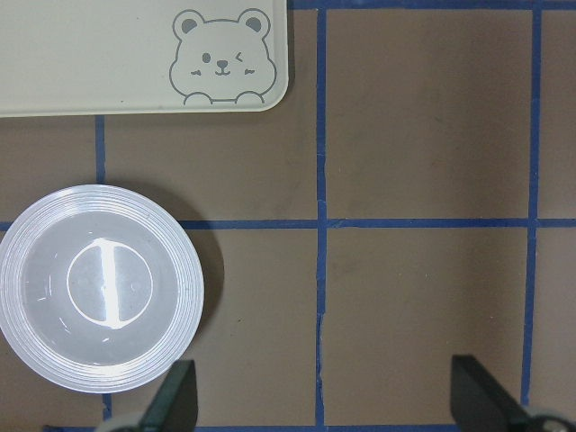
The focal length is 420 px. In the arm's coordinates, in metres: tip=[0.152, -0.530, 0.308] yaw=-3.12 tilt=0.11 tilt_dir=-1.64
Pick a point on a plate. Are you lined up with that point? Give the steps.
Plate: at (96, 298)
Spot straight below the gripper: (299, 267)
Gap right in the image ≈ -0.229 m
Gap up in the image ≈ -0.029 m
Image right, in the arm's axes = (cos(yaw), sin(yaw)) = (cos(-3.12), sin(-3.12)) = (-1.000, -0.022)
Image up, in the arm's axes = (-sin(yaw), cos(yaw)) = (0.022, -1.000)
Move = gap right * image right + gap up * image up = -0.229 * (-1.000, -0.022) + (-0.029) * (0.022, -1.000) = (0.228, 0.034) m
Target = tip + move = (0.152, -0.530) + (0.228, 0.034) = (0.380, -0.496) m
Length of the move = sqrt(0.228^2 + 0.034^2) = 0.231 m
Lined up (within 0.02 m)? 0.231 >= 0.02, so no
